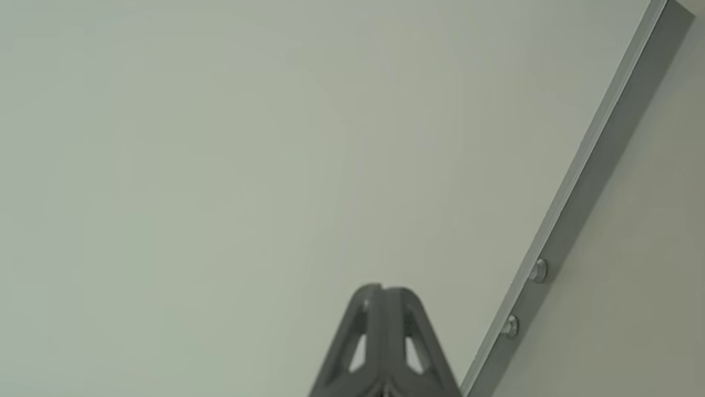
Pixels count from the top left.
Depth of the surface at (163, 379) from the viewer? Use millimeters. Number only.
770
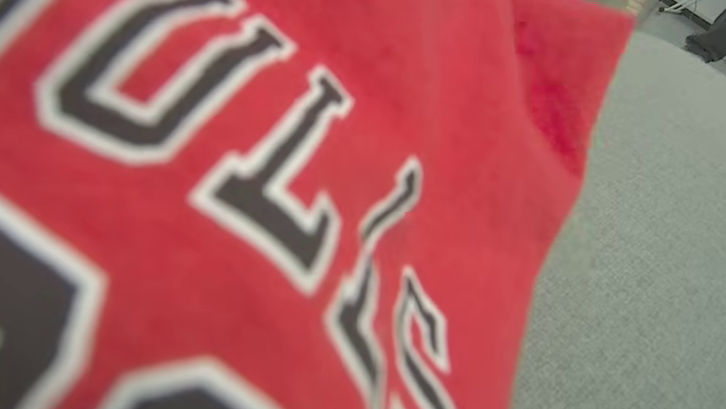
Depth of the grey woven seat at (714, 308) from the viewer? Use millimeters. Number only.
271
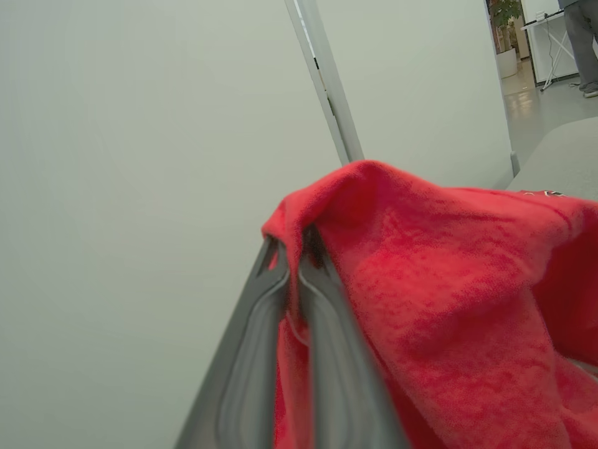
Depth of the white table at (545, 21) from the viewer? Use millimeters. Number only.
2974
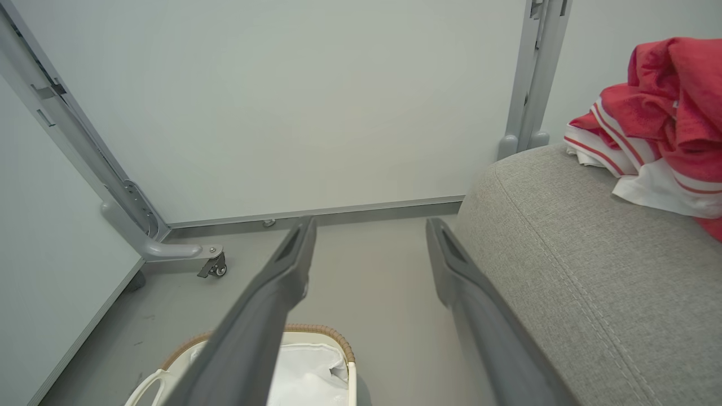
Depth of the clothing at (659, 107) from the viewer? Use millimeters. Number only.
208
